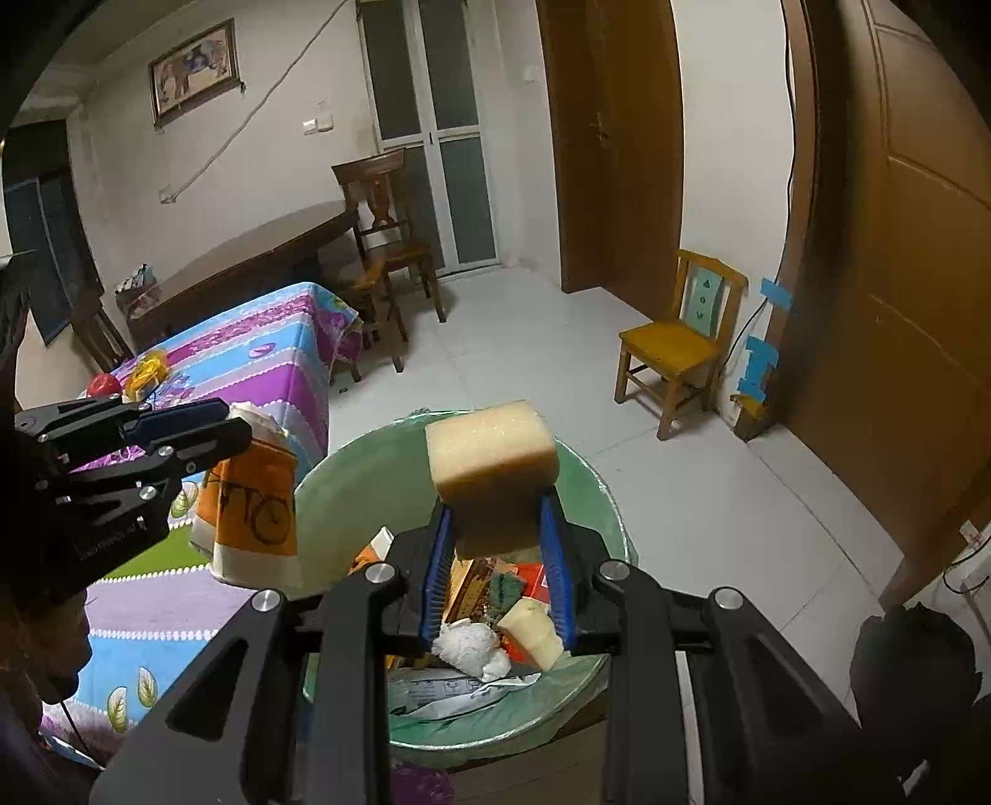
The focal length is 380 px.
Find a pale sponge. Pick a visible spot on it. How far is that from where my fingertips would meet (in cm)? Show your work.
Where the fingertips would meet: pixel (500, 517), depth ~ 12.9 cm
Pale sponge: pixel (493, 459), depth ~ 11.0 cm
Forward = object depth - fingertip depth = 11.0 - 12.9 = -1.9 cm
Right of the fingertips ~ -0.2 cm
Down from the fingertips ~ -2.3 cm
Total distance = sqrt(forward**2 + right**2 + down**2) = sqrt((-1.9)**2 + (-0.2)**2 + (-2.3)**2) = 3.0 cm
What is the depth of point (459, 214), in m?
2.503
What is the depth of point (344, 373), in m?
1.754
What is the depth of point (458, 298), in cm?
235.4
